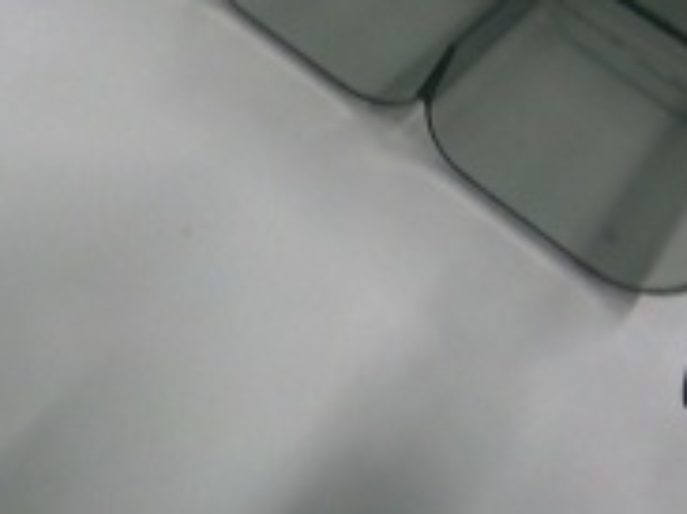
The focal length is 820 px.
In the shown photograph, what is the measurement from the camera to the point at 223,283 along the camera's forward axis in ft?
0.462

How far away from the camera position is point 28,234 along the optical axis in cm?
13.4

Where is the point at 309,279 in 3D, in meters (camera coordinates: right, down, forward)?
(-0.006, 0.004, 0.147)

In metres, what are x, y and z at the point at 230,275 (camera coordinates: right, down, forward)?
(-0.020, 0.003, 0.142)

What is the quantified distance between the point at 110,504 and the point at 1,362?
0.028 metres

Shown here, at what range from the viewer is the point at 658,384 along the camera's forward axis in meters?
0.159

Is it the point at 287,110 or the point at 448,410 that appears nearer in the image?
the point at 448,410

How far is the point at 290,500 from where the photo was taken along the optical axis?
12.5cm

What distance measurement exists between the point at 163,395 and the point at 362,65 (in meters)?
0.085

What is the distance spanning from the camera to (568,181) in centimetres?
16.5

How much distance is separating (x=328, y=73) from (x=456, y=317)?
0.196 feet

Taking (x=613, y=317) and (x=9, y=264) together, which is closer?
(x=9, y=264)

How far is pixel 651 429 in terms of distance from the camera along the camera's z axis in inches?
6.02

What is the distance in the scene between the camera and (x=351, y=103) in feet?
0.568

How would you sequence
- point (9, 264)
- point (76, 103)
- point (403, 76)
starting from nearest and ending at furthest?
point (9, 264), point (76, 103), point (403, 76)

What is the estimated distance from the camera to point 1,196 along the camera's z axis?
0.136m

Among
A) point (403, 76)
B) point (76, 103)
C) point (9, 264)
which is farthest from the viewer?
point (403, 76)

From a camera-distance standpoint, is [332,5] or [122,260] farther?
[332,5]

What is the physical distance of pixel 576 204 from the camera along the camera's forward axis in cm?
16.6

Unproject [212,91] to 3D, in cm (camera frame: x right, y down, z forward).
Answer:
(-2.7, -3.4, 16.3)

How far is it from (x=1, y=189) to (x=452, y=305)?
8.4cm

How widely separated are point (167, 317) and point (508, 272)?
0.220ft
